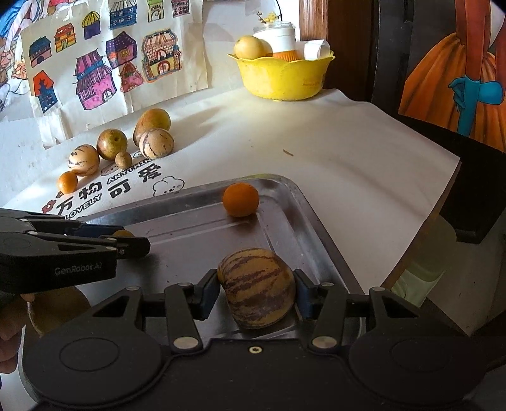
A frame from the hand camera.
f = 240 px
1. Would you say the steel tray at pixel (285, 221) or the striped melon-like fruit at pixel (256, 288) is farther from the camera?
steel tray
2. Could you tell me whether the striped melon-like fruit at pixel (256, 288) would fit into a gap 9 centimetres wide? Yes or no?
yes
